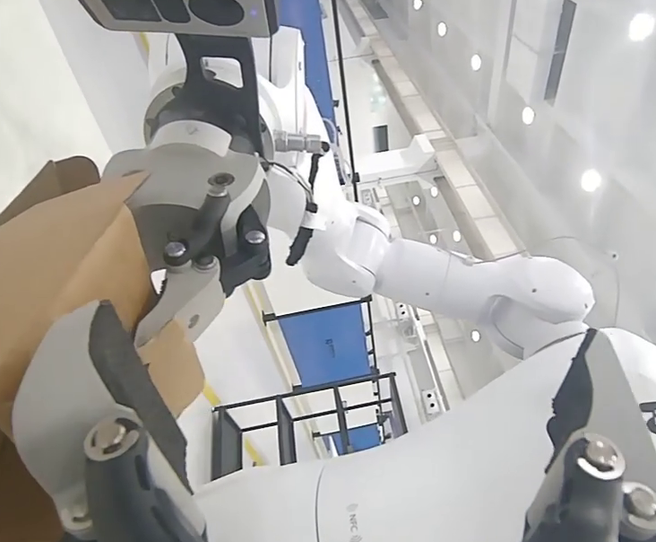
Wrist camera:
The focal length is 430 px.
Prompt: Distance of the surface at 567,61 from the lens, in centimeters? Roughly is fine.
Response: 457

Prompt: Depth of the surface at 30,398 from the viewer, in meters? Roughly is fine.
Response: 0.08

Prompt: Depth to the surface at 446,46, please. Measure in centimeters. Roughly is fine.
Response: 657

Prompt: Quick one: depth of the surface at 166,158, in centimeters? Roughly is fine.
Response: 21

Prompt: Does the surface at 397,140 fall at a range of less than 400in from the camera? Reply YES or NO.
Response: YES.

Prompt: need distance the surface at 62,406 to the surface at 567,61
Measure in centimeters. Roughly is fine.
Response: 569

